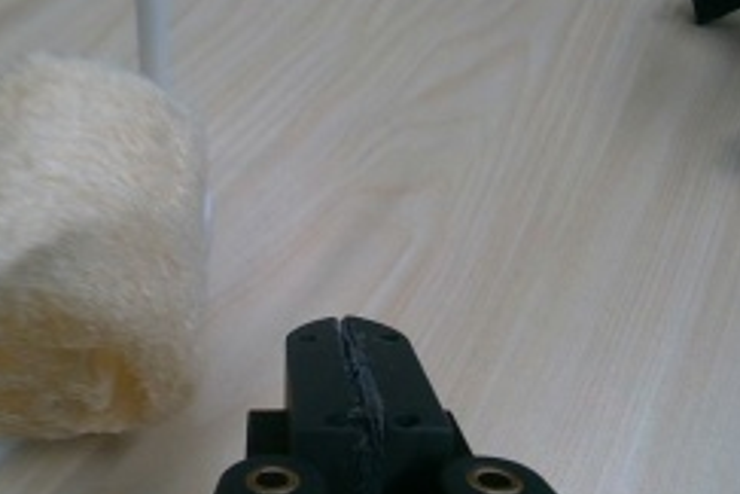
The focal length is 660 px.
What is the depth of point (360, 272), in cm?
21.1
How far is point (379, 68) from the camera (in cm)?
26.3
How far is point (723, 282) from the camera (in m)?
0.235
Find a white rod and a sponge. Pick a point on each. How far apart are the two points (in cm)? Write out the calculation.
White rod: at (150, 50), depth ≈ 16.7 cm
Sponge: at (35, 346), depth ≈ 12.7 cm
Offset in the image plane ≈ 7.6 cm
Depth offset = 16.7 − 12.7 = 4.0 cm
Distance = √(offset in the image plane² + depth offset²) = √(7.6² + 4.0²) = 8.6 cm
